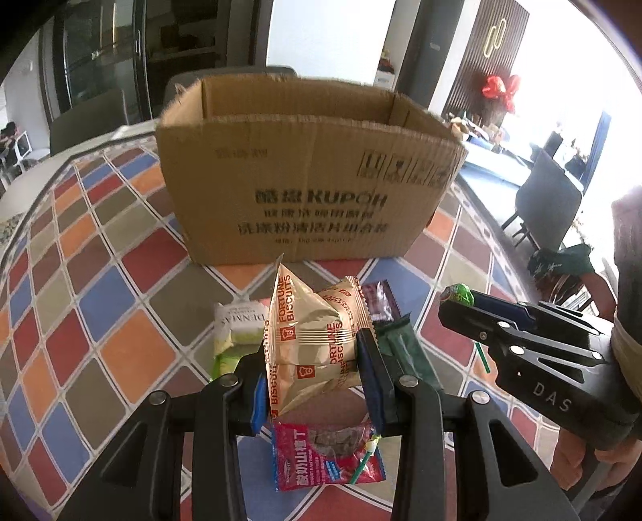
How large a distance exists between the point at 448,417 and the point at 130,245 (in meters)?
0.32

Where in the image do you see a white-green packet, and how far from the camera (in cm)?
[238, 327], 17.2 cm

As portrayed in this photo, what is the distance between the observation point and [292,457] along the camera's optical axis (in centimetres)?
13.7

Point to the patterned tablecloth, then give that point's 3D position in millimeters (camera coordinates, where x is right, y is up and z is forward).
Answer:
(120, 348), at (-182, -70, 164)

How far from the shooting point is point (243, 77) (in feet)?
0.62

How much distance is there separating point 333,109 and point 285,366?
26.7 cm

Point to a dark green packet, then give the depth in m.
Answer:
(405, 353), 0.197 m

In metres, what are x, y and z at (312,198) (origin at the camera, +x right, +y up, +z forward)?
(-0.004, 0.055, 0.176)

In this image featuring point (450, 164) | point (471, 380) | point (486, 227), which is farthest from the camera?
point (486, 227)

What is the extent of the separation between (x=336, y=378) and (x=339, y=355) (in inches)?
0.43

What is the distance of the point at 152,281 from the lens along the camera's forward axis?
0.685 ft

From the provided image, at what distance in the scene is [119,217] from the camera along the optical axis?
0.25 metres

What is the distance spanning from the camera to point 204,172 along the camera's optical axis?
13.8cm

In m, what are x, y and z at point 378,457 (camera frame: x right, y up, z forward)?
(0.045, -0.139, 0.144)

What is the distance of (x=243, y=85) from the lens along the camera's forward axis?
0.20 m

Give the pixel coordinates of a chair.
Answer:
(547, 200)

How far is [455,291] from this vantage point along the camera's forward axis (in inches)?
5.85

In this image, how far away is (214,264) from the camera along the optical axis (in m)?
0.23

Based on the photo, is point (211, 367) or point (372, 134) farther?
point (211, 367)

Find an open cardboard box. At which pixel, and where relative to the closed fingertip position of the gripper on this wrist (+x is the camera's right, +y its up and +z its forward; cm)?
(309, 188), offset (-0.6, 9.4, 3.7)

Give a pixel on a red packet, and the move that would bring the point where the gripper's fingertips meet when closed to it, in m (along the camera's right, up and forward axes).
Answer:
(325, 457), offset (0.005, -0.095, 0.008)

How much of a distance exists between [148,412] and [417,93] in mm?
3413
